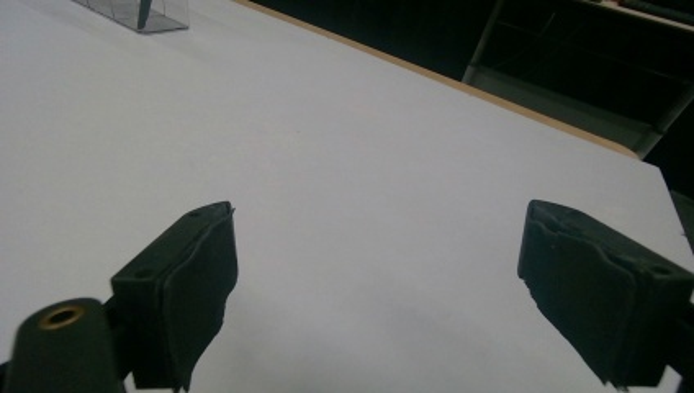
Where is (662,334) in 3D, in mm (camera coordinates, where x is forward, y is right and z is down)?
(63, 56, 25)

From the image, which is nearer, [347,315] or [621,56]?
[347,315]

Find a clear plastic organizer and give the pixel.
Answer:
(135, 15)

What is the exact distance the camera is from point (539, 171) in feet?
1.002

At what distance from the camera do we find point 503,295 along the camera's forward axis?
18.8 cm

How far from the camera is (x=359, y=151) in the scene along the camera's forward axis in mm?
268

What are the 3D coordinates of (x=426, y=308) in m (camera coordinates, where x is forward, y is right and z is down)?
(0.171, 0.039, 0.054)

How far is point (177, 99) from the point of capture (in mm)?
272

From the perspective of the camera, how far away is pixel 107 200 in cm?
18.0

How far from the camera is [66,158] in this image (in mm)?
198

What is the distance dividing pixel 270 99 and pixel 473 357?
0.246m

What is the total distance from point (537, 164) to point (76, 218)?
33.4 centimetres

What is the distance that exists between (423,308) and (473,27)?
6.201ft

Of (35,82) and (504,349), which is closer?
(504,349)

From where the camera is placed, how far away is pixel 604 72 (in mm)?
1439

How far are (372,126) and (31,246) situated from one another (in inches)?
9.13

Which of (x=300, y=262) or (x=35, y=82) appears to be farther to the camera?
(x=35, y=82)

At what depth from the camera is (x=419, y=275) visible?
186mm
